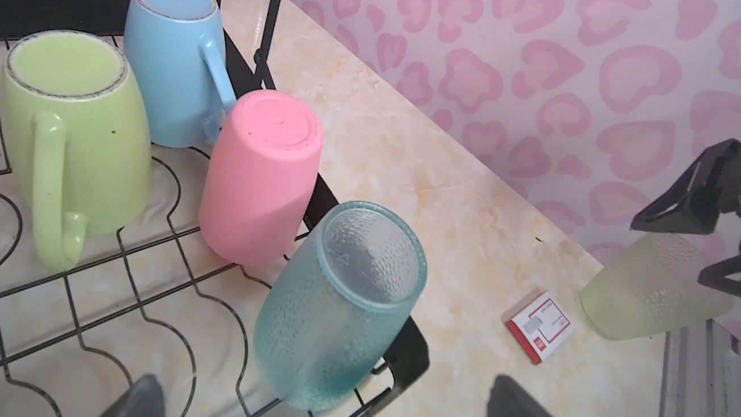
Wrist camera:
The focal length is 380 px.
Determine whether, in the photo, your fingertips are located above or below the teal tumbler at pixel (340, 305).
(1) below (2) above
1
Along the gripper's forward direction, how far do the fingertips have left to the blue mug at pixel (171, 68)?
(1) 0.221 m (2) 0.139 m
1
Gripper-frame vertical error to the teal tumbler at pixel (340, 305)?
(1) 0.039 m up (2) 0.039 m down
2
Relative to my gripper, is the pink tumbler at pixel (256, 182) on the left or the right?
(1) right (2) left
2
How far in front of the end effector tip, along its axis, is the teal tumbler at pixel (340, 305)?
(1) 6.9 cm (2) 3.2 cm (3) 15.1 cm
1
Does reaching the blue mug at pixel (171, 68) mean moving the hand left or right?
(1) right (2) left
2
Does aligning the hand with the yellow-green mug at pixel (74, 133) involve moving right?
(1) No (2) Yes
1
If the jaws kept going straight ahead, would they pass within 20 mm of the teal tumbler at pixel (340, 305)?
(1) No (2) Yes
1
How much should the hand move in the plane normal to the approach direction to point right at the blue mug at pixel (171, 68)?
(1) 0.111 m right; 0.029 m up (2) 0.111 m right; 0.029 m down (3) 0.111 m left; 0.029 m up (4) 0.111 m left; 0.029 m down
3
